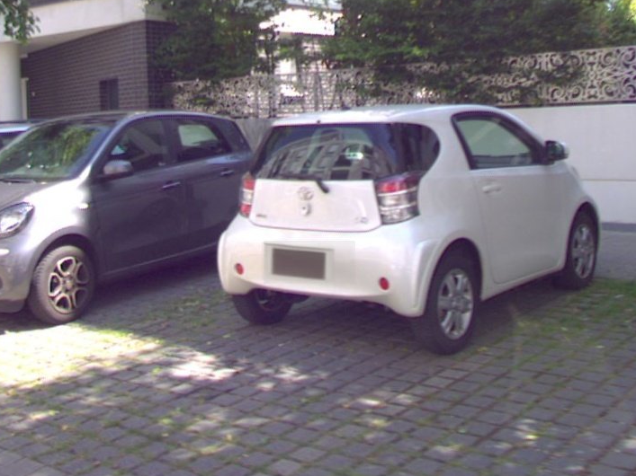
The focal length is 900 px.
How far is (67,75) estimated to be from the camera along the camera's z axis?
702 inches

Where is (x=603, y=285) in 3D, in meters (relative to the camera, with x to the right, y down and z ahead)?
(2.17, 0.34, 7.11)

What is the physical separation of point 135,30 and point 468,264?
10.7m

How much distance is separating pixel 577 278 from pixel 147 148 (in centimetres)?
378

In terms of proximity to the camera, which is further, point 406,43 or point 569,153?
point 406,43

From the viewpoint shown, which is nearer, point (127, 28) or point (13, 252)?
point (13, 252)

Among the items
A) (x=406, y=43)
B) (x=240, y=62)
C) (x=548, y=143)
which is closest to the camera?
(x=548, y=143)

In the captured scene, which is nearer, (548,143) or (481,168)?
(481,168)

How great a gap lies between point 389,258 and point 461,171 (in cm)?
79

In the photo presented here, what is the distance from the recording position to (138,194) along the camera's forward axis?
7.24m

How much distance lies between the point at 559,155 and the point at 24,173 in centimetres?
409

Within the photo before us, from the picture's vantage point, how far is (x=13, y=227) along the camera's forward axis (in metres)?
6.52

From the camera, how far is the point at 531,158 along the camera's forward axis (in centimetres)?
659

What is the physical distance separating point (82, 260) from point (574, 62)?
261 inches

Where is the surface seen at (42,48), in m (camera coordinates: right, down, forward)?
(-5.90, -3.93, 18.61)

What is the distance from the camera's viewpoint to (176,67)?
47.4ft

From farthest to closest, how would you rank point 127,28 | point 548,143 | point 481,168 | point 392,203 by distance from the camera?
point 127,28 > point 548,143 > point 481,168 > point 392,203

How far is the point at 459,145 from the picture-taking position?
5645mm

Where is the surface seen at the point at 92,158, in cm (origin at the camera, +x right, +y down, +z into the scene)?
(-179, -61, 698)

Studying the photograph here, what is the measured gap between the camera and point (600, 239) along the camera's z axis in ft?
23.7

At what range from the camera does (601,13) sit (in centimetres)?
1028

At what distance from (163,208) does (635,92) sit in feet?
19.1

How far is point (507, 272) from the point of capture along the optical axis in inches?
236
